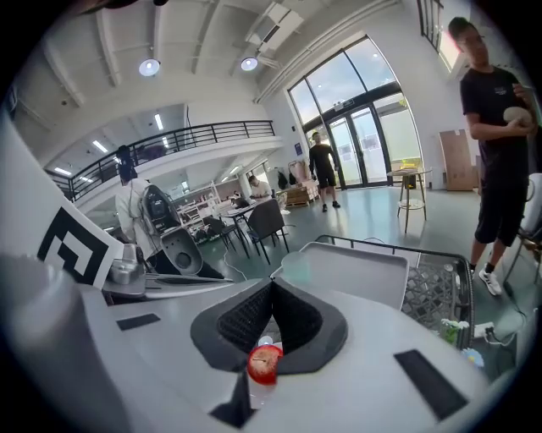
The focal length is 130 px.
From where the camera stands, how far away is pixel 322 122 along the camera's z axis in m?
3.590

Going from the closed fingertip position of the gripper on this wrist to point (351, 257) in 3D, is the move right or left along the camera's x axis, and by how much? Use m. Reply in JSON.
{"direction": "right", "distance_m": 0.281}

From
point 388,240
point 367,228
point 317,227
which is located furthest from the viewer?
point 317,227

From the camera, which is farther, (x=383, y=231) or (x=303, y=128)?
(x=303, y=128)

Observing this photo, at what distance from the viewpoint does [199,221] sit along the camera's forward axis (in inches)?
142.60

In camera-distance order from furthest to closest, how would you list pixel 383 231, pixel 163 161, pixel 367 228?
pixel 163 161, pixel 367 228, pixel 383 231

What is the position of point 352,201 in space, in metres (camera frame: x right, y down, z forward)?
(1.944, -0.358, 2.791)

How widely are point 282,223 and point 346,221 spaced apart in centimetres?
127.7

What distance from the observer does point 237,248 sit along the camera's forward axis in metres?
2.387

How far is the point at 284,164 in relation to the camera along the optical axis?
17.083ft

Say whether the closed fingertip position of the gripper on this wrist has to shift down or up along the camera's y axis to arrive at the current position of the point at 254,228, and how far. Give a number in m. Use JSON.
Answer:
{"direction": "down", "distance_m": 0.080}

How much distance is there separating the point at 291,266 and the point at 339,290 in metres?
0.152

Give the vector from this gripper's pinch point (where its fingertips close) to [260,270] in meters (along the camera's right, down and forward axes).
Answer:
(-0.139, 0.622, 1.432)

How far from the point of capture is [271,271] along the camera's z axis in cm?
145.0

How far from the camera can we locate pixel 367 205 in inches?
90.79

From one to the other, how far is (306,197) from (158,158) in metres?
4.291

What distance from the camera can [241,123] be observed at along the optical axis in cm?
409.9

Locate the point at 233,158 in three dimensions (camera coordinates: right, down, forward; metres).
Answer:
(-1.511, -2.269, 4.653)

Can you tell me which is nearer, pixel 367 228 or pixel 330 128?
pixel 367 228

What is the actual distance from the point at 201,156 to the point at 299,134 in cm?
338.7

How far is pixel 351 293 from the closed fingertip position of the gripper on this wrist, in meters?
0.317

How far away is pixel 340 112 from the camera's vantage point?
9.868 ft

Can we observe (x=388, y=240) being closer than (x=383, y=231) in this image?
Yes

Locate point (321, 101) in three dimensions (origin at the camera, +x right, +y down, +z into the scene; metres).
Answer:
(1.641, -3.852, 3.257)

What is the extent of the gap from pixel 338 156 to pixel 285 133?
226.4cm

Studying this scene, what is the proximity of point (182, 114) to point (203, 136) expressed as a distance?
1.868 metres

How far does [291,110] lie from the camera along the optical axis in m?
3.952
